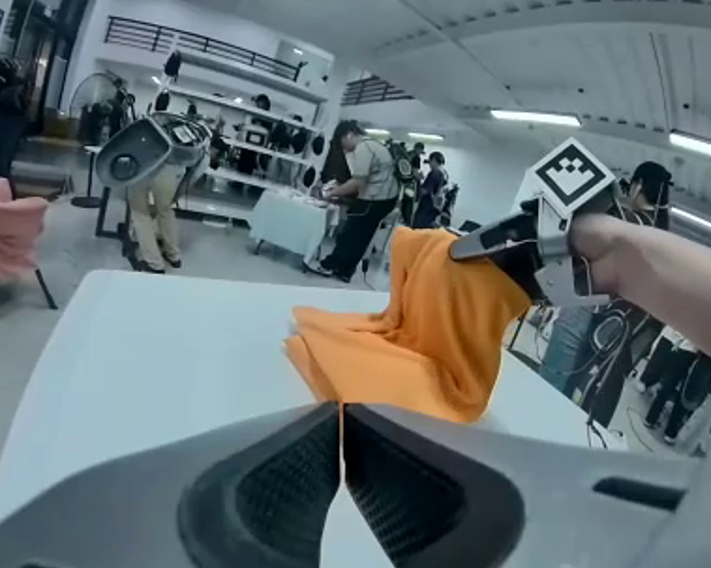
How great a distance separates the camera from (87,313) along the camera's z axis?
0.900ft

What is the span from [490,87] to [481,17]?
1.446 m

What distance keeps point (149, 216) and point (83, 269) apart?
584 mm

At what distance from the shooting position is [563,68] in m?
2.090

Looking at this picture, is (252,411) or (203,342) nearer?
(252,411)

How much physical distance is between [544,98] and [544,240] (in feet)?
13.730

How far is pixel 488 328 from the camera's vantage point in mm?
324

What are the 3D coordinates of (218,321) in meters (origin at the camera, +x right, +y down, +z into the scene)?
(-0.197, 0.056, 0.380)

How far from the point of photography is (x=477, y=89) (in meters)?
3.365

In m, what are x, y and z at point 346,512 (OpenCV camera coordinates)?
(-0.005, 0.192, 0.203)

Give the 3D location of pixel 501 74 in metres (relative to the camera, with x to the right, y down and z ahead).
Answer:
(1.833, -2.521, 2.741)

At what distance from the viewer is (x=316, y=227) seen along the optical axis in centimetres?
248.0

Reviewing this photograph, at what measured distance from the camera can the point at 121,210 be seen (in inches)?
94.48

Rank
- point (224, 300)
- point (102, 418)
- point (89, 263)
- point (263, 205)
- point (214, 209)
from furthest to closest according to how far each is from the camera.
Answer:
point (214, 209)
point (263, 205)
point (89, 263)
point (224, 300)
point (102, 418)

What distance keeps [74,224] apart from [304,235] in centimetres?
216.8

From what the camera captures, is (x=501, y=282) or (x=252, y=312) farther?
(x=252, y=312)

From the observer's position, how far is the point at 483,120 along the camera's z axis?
13.599 feet

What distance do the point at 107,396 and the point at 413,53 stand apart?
3995 millimetres

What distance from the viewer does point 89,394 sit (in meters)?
0.195

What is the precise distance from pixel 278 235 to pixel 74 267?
1.669 metres

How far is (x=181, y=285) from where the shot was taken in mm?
421

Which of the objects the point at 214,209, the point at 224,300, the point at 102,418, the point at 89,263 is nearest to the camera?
the point at 102,418
